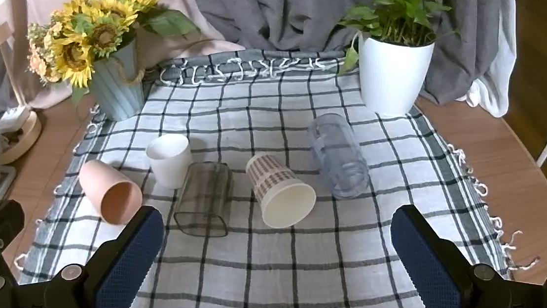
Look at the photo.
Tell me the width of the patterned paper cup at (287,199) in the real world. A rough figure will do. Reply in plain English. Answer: 6cm or so.
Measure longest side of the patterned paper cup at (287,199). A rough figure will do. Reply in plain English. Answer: It's 10cm long.
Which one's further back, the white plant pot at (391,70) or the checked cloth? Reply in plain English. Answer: It's the white plant pot.
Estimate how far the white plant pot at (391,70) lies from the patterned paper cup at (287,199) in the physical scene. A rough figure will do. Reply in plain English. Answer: 28cm
